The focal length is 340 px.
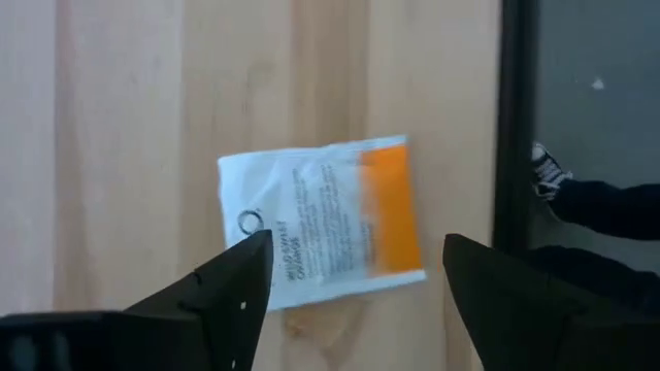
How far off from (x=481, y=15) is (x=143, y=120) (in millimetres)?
172

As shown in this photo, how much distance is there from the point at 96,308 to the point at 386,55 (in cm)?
17.8

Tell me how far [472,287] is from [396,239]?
0.258 feet

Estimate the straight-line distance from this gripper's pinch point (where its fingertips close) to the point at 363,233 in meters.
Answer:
0.05

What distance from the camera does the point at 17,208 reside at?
140mm

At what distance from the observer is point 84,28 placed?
143 millimetres

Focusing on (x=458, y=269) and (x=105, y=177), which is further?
(x=105, y=177)

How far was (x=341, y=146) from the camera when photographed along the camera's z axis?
0.16m

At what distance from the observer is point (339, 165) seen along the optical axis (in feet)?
0.53

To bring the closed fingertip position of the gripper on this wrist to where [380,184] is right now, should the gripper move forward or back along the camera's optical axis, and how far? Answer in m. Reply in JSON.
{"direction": "forward", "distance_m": 0.054}

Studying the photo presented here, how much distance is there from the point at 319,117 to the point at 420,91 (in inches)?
2.09

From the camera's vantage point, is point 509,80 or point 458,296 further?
point 509,80

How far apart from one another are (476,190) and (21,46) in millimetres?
217

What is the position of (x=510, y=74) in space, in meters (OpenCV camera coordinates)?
(0.095, -0.061, 0.176)

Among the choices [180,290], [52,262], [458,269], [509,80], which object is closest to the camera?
[180,290]

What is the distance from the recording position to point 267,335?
15.8cm

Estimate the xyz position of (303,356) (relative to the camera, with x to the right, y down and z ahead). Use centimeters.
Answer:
(-1.4, 8.1, 16.1)

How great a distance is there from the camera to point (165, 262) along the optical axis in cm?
15.0

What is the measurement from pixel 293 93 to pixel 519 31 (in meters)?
0.13

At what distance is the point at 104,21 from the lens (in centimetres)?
14.4

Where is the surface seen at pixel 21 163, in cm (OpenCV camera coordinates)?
(-13.2, -1.1, 14.0)

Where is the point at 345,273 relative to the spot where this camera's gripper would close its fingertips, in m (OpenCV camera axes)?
(-0.004, 0.022, 0.053)

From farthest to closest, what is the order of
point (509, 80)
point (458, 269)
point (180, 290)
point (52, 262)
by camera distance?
point (509, 80) > point (52, 262) > point (458, 269) > point (180, 290)

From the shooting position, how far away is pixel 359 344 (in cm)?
16.5

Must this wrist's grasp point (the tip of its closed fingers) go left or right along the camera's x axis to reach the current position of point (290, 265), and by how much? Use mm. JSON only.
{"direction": "left", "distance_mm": 30}

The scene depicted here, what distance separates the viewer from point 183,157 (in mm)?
150
